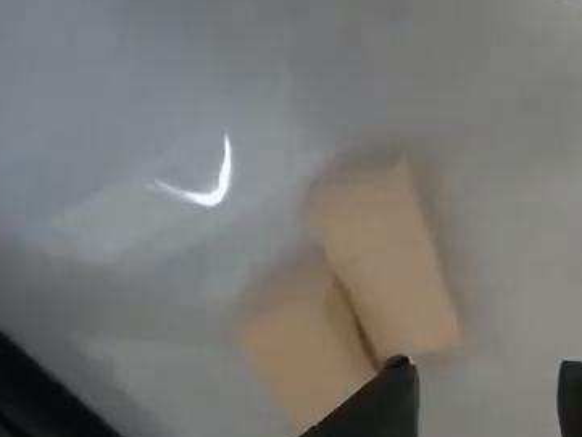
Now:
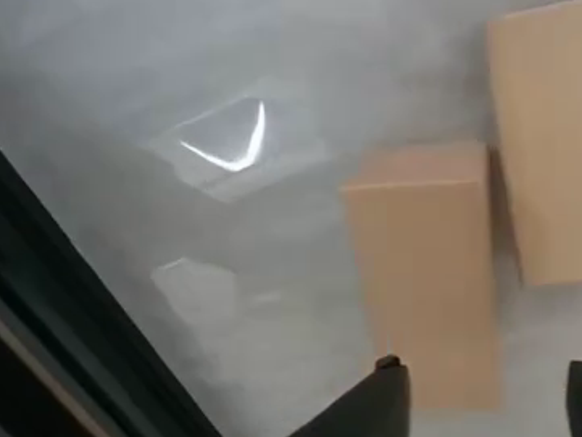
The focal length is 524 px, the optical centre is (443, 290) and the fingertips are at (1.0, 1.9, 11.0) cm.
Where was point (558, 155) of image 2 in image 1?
[379, 271]
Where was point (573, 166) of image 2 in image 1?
[391, 278]
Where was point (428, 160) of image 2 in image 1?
[286, 287]
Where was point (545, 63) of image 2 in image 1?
[355, 213]
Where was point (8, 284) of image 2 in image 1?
out of view
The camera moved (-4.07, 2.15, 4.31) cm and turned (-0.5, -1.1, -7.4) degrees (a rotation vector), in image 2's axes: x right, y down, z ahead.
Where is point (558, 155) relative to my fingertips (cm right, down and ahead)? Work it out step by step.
Match in image 1: (379, 271)
Lens distortion: small
Without the rotation = (379, 271) rotated by (0.5, 1.1, 7.4) degrees = (392, 259)
Shift in x = 392 - 558 = -166 px
Pixels from centre = 392 - 443 = -51 px
Depth = (focal length * move right - pixels from centre * move ahead) / shift = (524 * (-4.07) - (-51) * 4.31) / (-166) = (-2132.68 - (-219.81)) / (-166) = -1912.87 / (-166) = 11.5 cm
Right of the camera = (x - centre x) * depth / focal length = (558 - 443) * 11.5 / 524 = 2.5 cm
Down from the camera = (y - centre y) * depth / focal length = (155 - 290) * 11.5 / 524 = -3.0 cm
Offset = (right, down, depth) - fingertips = (2.5, -3.0, 11.5) - (1.0, 1.9, 11.0) = (1.5, -4.9, 0.5) cm
Between the fingers? no
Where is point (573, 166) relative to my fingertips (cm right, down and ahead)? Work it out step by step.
Match in image 1: (391, 278)
Lens distortion: small
Without the rotation = (391, 278) rotated by (0.5, 1.1, 7.4) degrees = (403, 268)
Shift in x = 403 - 573 = -170 px
Pixels from centre = 403 - 443 = -40 px
Depth = (focal length * move right - pixels from centre * move ahead) / shift = (524 * (-4.07) - (-40) * 4.31) / (-170) = (-2132.68 - (-172.4)) / (-170) = -1960.28 / (-170) = 11.5 cm
Right of the camera = (x - centre x) * depth / focal length = (573 - 443) * 11.5 / 524 = 2.9 cm
Down from the camera = (y - centre y) * depth / focal length = (166 - 290) * 11.5 / 524 = -2.7 cm
Offset = (right, down, depth) - fingertips = (2.9, -2.7, 11.5) - (1.0, 1.9, 11.0) = (1.9, -4.6, 0.5) cm
Between the fingers? no
